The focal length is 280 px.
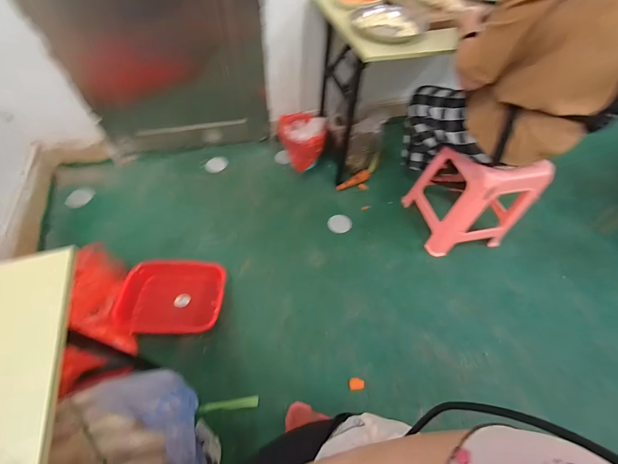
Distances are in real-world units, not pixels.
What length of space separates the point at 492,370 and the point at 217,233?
4.222ft

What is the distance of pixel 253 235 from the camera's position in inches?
53.43

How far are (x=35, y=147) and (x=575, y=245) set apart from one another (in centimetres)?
259.7

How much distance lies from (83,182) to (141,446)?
3.960ft

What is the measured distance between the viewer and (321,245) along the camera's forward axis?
53.03 inches

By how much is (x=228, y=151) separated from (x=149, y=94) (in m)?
0.45

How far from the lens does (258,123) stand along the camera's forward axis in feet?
5.06

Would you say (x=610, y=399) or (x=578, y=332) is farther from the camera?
(x=578, y=332)

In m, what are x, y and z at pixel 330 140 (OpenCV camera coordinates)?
(0.120, -0.517, 1.554)

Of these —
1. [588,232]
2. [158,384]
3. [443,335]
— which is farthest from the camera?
[588,232]

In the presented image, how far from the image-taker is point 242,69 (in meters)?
1.35

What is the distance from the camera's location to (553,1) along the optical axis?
0.61 m

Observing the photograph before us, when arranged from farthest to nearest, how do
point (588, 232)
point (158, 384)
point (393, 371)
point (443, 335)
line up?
point (588, 232) → point (443, 335) → point (393, 371) → point (158, 384)

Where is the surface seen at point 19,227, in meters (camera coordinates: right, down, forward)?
(-1.177, -0.019, 1.121)

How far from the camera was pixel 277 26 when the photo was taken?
1247mm

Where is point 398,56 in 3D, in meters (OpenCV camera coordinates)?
(0.321, -0.631, 0.993)

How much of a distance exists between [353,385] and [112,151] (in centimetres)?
157.8

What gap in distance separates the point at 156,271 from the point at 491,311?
1407 mm

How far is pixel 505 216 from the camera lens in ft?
4.15

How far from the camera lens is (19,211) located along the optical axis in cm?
113.1

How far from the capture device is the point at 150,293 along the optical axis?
1080mm

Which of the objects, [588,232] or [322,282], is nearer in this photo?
[322,282]

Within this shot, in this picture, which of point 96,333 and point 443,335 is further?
point 443,335
